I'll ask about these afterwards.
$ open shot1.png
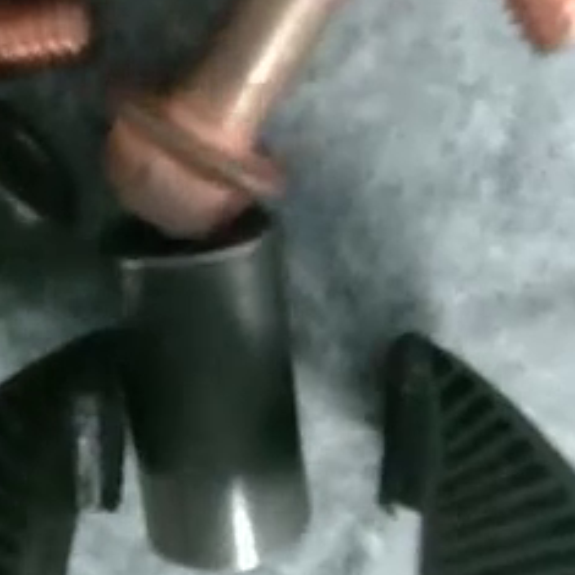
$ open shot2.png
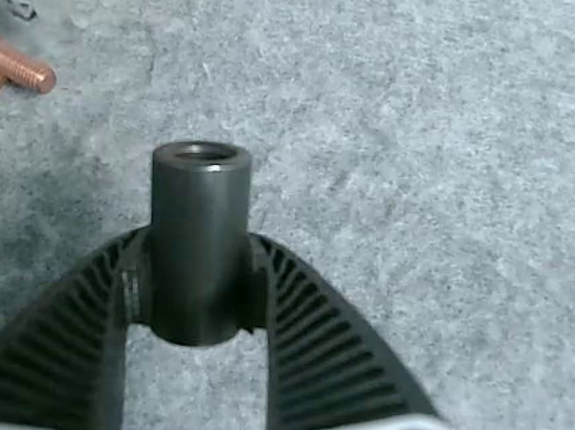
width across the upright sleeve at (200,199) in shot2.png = 0.018 m
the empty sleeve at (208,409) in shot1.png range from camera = 0.104 m
